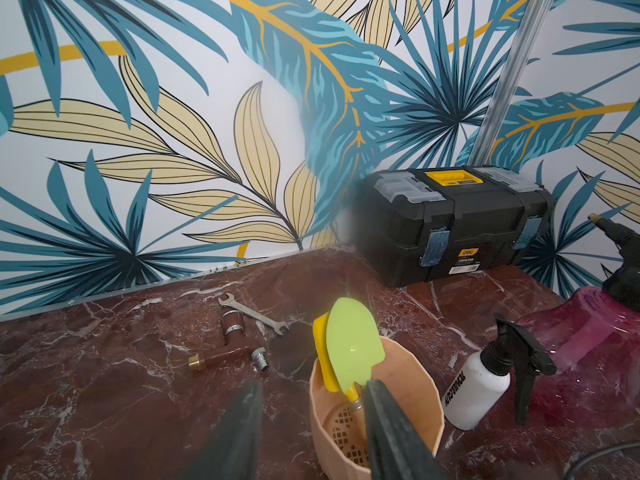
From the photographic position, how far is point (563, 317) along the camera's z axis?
0.38m

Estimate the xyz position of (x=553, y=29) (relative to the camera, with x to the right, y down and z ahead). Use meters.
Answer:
(0.517, -0.438, 0.610)

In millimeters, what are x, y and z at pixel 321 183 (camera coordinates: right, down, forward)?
(3, -123, 624)

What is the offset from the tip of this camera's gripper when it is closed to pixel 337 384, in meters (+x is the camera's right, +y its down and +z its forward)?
(0.022, 0.106, 0.215)

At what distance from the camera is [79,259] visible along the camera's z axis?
0.47 metres

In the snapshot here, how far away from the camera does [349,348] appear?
0.32 meters

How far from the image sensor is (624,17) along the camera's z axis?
1.688ft

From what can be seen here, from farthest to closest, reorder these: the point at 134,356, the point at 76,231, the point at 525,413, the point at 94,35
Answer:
the point at 76,231 → the point at 134,356 → the point at 94,35 → the point at 525,413

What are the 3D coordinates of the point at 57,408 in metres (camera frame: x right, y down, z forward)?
(-0.348, 0.209, 0.345)

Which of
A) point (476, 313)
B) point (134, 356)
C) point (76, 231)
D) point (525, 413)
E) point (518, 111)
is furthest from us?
point (518, 111)

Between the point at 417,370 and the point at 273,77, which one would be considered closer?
the point at 417,370

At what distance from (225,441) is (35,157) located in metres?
0.53

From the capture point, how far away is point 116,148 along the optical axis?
0.41 m

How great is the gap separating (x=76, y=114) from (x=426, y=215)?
572 mm

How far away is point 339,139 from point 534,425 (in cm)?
56.2

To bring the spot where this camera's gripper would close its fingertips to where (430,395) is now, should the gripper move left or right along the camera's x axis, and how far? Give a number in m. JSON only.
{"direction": "right", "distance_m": 0.123}

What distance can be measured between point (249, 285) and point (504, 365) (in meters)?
0.43

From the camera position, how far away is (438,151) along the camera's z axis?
739 mm

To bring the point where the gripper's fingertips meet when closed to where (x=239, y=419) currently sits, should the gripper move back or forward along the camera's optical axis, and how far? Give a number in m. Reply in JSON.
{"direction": "back", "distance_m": 0.023}

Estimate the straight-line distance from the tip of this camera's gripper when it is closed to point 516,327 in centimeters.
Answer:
30.6

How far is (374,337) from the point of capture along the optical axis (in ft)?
1.11

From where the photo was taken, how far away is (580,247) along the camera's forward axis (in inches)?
24.77

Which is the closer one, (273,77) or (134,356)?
(134,356)

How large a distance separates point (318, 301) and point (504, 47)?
2.359ft

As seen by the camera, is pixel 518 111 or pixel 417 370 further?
pixel 518 111

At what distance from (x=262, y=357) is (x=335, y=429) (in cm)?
14.1

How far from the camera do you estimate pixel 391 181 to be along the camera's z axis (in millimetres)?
565
